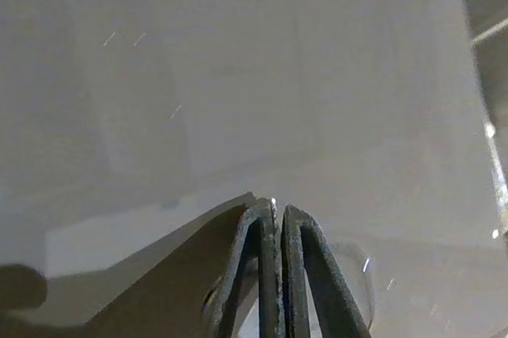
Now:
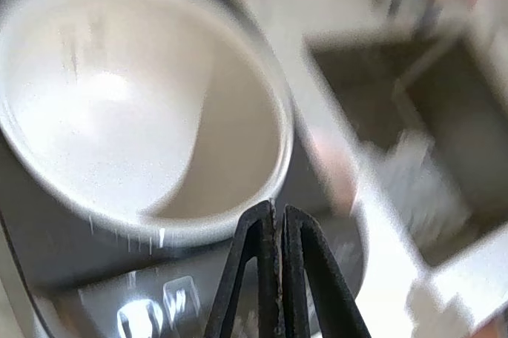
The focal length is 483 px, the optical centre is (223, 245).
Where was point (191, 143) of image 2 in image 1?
hidden
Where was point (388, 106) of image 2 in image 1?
hidden
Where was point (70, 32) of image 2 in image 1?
out of view
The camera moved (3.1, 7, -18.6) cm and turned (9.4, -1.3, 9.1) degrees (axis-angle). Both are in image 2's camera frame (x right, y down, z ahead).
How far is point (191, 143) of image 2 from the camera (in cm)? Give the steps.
Match in image 1: hidden, so can't triangulate
Estimated depth ≈ 47.1 cm
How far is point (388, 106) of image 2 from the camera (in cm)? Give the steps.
Match in image 1: hidden, so can't triangulate
Estimated depth ≈ 106.7 cm
